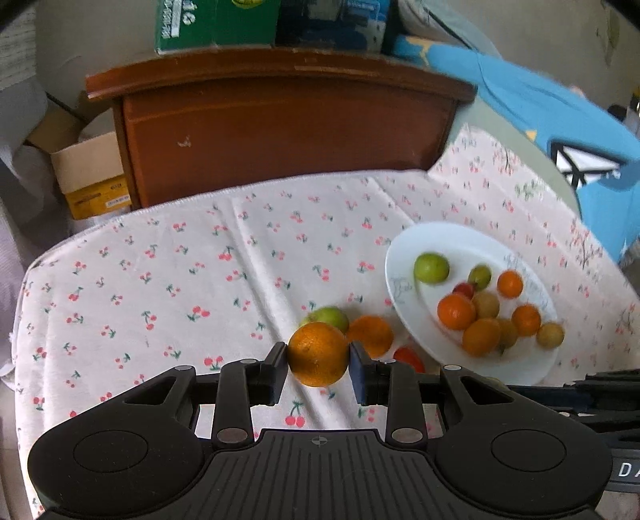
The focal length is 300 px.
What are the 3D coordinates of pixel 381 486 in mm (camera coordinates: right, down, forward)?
(11, 38, 43)

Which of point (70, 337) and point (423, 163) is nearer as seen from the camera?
point (70, 337)

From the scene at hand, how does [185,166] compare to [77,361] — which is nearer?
[77,361]

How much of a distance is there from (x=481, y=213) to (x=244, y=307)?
34.6 cm

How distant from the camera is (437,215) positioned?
0.362 metres

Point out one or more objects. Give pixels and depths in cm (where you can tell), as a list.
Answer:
- white plate (404,281): 25.5 cm
- green pear-like fruit (329,317)
- brown wooden headboard (280,128): 30.3 cm
- red tomato (409,357)
- cardboard box (85,172): 31.8 cm
- blue cloth (561,132)

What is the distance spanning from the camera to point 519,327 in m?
0.225

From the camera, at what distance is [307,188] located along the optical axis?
1.147ft

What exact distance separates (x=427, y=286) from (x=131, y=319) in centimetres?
25.7

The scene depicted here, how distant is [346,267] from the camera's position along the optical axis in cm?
27.4

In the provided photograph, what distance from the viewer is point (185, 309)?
8.61 inches

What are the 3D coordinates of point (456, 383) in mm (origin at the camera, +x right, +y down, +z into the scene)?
(42, 34, 83)

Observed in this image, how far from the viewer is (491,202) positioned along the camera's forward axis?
365mm

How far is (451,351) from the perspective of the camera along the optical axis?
0.210 m

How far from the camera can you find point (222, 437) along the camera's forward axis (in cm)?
5.9

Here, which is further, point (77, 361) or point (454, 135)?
point (454, 135)

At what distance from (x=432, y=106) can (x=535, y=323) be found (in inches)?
12.40

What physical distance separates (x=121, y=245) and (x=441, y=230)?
0.343 m
